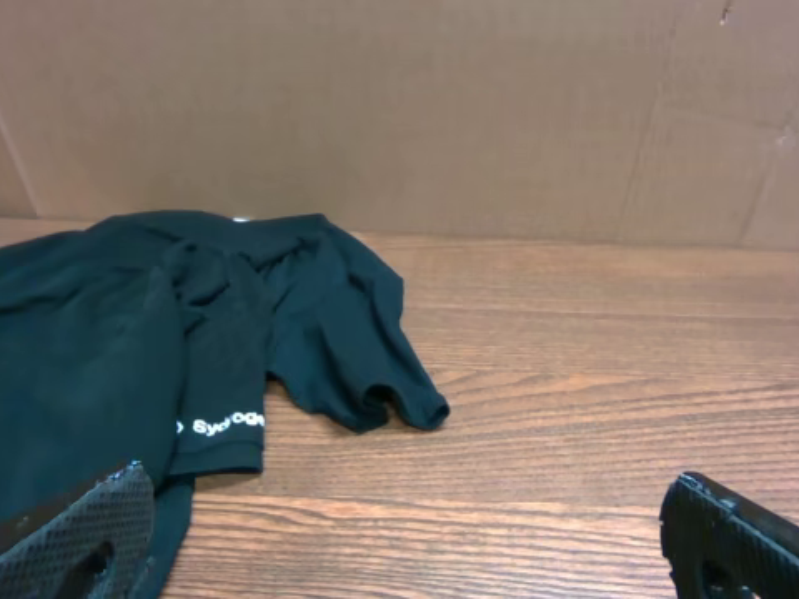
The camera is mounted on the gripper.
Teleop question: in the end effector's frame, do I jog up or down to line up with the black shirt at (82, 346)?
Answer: Move down.
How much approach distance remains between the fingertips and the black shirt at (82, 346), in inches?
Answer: 9.8 in in the pointing direction.
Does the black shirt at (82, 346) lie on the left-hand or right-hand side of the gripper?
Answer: Confirmed: left.
